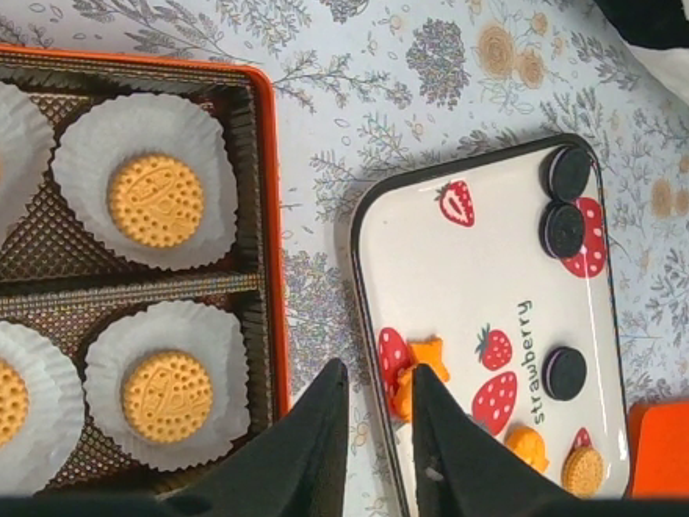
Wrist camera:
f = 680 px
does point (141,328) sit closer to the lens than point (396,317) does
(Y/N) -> Y
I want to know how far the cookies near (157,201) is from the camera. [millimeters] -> 353
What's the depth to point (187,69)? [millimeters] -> 332
